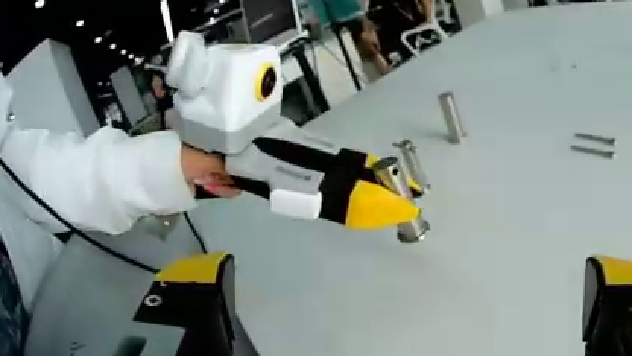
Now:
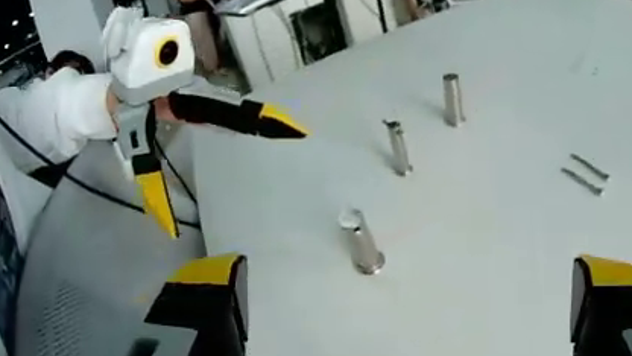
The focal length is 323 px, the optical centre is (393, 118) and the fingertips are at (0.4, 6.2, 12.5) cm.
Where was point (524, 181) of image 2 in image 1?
[538, 168]
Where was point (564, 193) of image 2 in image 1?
[576, 166]
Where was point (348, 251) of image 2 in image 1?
[376, 268]
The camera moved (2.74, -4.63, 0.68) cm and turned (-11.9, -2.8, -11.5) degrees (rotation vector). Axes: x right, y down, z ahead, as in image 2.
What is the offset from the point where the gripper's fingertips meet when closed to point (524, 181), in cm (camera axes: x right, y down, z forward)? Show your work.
Match in image 1: (538, 168)
Lens distortion: significant, but it mostly cancels in the depth
Without the rotation = (538, 168) rotated by (11.9, 2.8, 11.5) degrees = (548, 131)
Parallax in y = 131 - 181 = -50 px
Pixels from centre = 131 - 118 = 13 px
Depth = (focal length · move down - pixels from centre · move ahead) / parallax = (323 · (-4.63) - 13 · 0.68) / (-50) = (-1495.49 - 8.84) / (-50) = -1504.33 / (-50) = 30.1 cm
Right of the camera ≈ 13.2 cm
Down from the camera ≈ 6.4 cm
From the fingertips = (right, down, depth) - fingertips = (13.2, 6.4, 30.1) - (0.4, 6.2, 12.5) = (12.8, 0.2, 17.6) cm
Is that point where the fingertips would close? no
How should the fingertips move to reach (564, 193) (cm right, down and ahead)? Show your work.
Match in image 1: (576, 166)
Lens distortion: significant, but it mostly cancels in the depth
Without the rotation = (576, 166) rotated by (11.9, 2.8, 11.5) degrees = (586, 137)
Parallax in y = 137 - 193 = -56 px
Pixels from centre = 137 - 118 = 19 px
Depth = (focal length · move down - pixels from centre · move ahead) / parallax = (323 · (-4.63) - 19 · 0.68) / (-56) = (-1495.49 - 12.92) / (-56) = -1508.41 / (-56) = 26.9 cm
Right of the camera ≈ 16.2 cm
Down from the camera ≈ 7.2 cm
From the fingertips = (right, down, depth) - fingertips = (16.2, 7.2, 26.9) - (0.4, 6.2, 12.5) = (15.8, 1.0, 14.4) cm
Is that point where the fingertips would close? no
